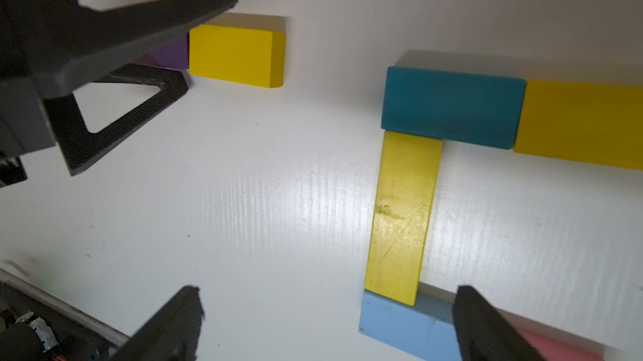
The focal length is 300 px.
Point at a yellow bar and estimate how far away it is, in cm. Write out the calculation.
Pixel: (401, 218)
Edge pixels: (386, 297), (414, 135)
Size in pixels = √((414 − 386)² + (297 − 135)²) = 164 px
Real size ≈ 8.8 cm
Distance = focal length × real size / size in pixels = 300 × 8.8 / 164 = 16.1 cm
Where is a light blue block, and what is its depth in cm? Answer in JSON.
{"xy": [404, 326], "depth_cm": 16.5}
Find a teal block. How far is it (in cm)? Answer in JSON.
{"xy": [449, 106], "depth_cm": 13.8}
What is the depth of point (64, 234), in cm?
29.0
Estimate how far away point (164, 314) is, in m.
0.081
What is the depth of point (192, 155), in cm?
21.5
